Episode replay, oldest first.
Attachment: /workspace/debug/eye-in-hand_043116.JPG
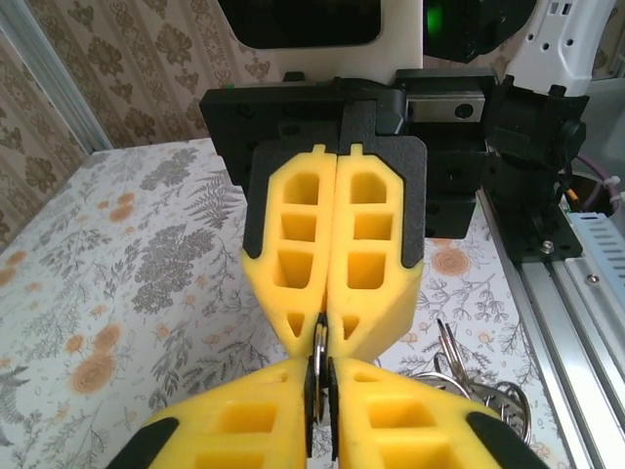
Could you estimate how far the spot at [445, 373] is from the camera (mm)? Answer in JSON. {"result_mm": 333}
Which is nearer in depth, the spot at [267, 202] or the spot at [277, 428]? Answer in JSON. {"result": "spot at [277, 428]"}
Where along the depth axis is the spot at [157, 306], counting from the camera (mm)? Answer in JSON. {"result_mm": 448}
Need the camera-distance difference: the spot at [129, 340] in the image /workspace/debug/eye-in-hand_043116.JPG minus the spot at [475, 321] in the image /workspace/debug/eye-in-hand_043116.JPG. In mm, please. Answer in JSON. {"result_mm": 55}
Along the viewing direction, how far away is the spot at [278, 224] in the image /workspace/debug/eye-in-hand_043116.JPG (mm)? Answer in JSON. {"result_mm": 109}
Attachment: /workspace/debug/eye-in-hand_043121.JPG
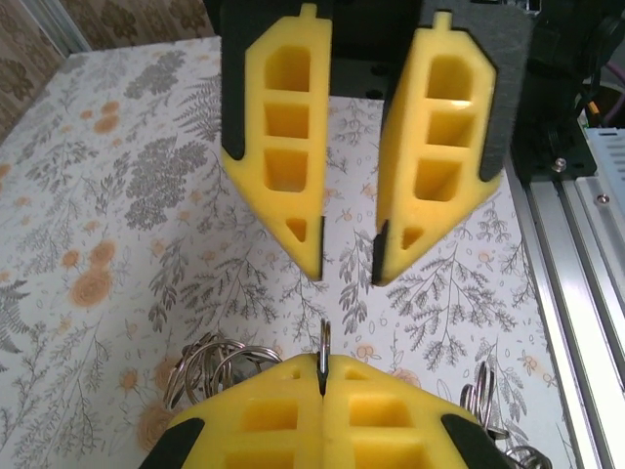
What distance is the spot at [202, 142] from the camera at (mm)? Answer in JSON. {"result_mm": 502}
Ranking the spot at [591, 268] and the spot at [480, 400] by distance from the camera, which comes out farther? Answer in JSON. {"result": "spot at [591, 268]"}
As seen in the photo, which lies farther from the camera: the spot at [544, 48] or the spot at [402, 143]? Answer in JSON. {"result": "spot at [544, 48]"}
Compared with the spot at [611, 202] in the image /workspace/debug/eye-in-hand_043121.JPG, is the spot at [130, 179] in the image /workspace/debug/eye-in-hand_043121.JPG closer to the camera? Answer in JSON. {"result": false}
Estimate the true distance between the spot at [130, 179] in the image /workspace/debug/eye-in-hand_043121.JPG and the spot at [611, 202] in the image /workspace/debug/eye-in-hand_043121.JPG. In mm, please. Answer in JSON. {"result_mm": 535}
